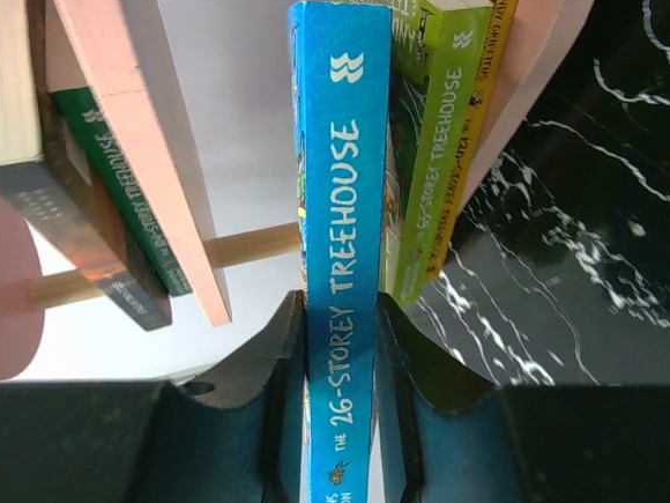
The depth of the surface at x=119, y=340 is 73.5 centimetres.
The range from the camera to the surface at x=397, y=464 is 8.1 centimetres.
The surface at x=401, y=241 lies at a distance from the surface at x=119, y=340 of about 63.2 centimetres.
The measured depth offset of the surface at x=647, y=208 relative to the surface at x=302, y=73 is 7.9 centimetres.
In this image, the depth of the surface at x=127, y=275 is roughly 23.2 centimetres.
